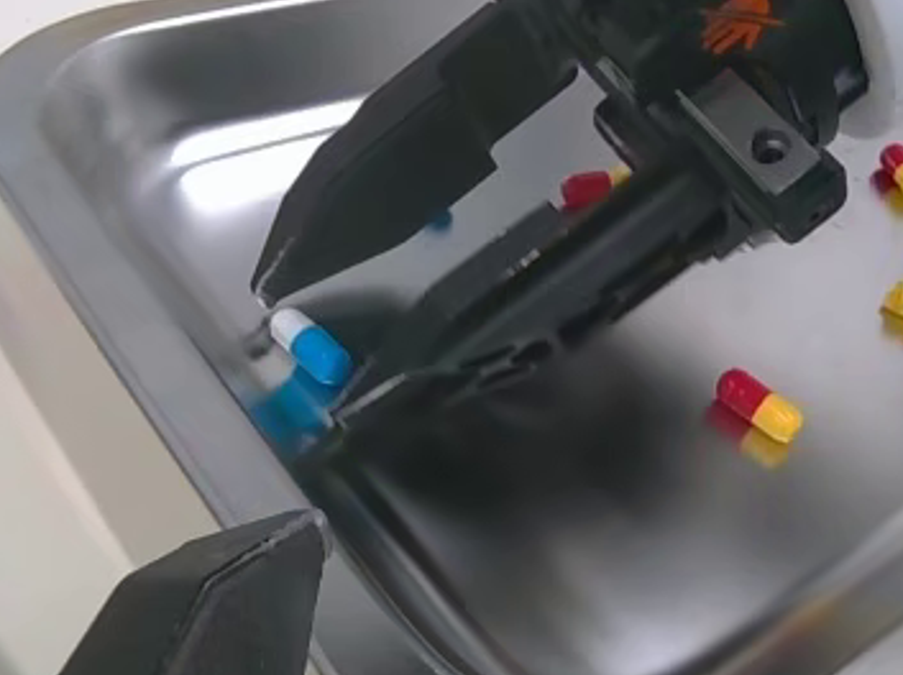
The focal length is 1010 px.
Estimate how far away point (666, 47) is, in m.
0.147
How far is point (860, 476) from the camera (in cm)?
19.1
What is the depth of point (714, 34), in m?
0.147
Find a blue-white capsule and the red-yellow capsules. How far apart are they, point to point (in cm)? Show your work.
Blue-white capsule: pixel (305, 349), depth ≈ 18.3 cm
Red-yellow capsules: pixel (758, 407), depth ≈ 19.2 cm
Gap across the image ≈ 8.4 cm
Depth gap = 19.2 - 18.3 = 0.9 cm
Total distance = √(gap across the image² + depth gap²) = √(8.4² + 0.9²) = 8.4 cm
